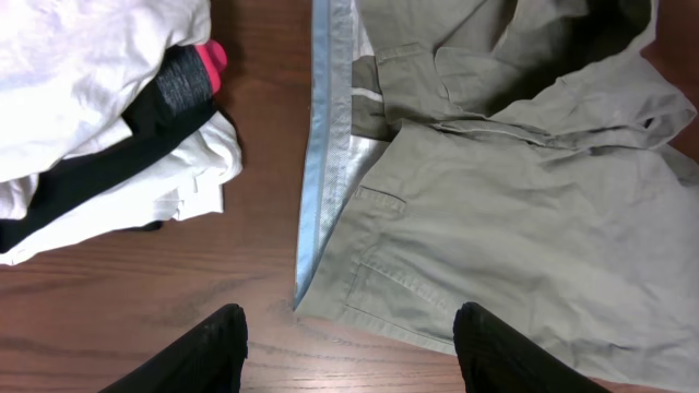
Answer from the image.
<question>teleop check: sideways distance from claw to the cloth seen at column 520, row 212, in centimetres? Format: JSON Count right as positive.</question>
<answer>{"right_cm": 17.6}</answer>
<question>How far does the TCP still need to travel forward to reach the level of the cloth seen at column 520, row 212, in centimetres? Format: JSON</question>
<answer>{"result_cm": 25.6}</answer>
